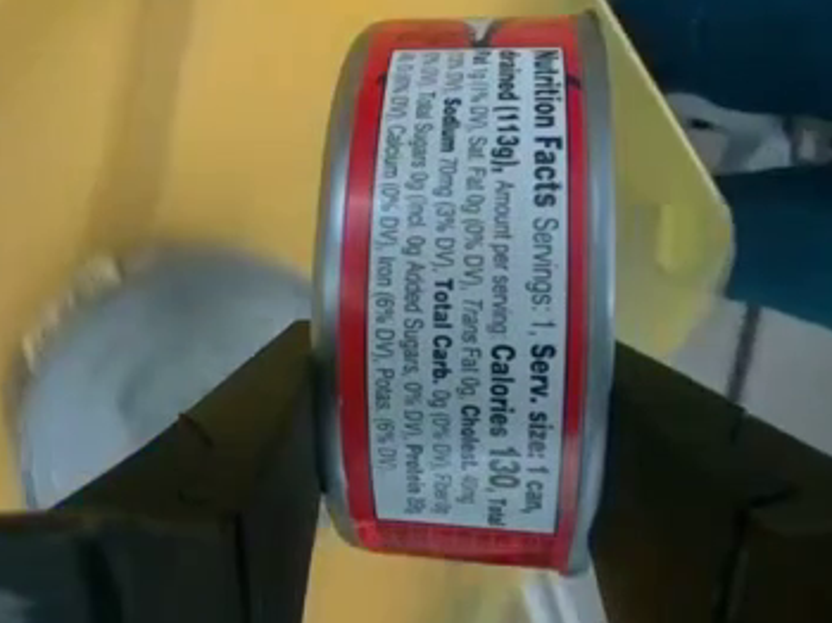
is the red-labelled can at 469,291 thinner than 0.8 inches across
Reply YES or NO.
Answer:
NO.
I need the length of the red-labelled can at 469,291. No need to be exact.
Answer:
3 inches.
